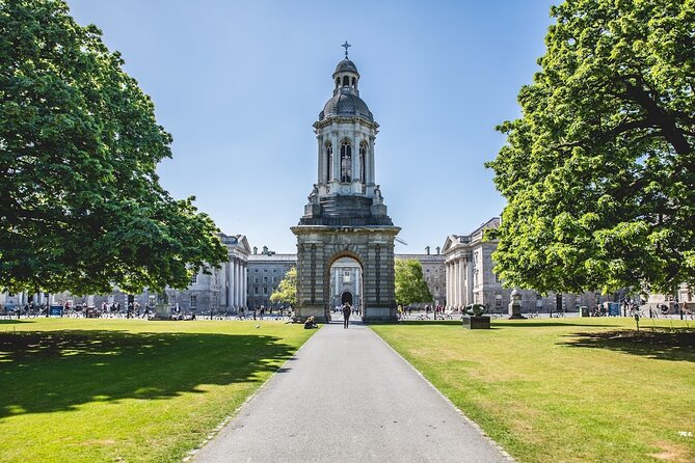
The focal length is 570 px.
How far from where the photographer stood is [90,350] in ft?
69.1

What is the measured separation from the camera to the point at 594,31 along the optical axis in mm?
21547

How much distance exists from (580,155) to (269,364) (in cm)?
1311

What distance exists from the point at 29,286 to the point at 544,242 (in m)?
21.8

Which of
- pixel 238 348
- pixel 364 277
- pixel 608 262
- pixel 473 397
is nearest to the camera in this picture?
pixel 473 397

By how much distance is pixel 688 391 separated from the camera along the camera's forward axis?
1170cm

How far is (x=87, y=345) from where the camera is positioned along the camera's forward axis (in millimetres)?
23344

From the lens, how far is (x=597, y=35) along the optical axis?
21516mm

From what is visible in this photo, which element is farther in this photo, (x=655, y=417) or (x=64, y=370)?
(x=64, y=370)

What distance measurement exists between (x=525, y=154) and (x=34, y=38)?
19.5m

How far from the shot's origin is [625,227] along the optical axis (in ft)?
58.8

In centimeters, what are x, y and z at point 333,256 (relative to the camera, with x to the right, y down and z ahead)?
(-115, 218, 4850)

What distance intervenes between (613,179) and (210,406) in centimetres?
1651

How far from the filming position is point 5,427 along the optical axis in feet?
28.3

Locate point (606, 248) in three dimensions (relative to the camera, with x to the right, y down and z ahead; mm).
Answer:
(8366, 554, 18344)

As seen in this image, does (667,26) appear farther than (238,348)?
No

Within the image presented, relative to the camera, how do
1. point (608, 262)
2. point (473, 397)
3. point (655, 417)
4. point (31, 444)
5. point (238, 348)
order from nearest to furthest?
point (31, 444), point (655, 417), point (473, 397), point (608, 262), point (238, 348)

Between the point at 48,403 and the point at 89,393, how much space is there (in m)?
1.02

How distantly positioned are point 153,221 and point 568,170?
585 inches

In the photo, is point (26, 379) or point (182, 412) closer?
point (182, 412)

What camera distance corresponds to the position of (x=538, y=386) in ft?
41.1

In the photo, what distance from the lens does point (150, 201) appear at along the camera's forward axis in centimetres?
2428

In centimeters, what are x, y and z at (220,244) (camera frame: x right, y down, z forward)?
(-586, 60, 2623)
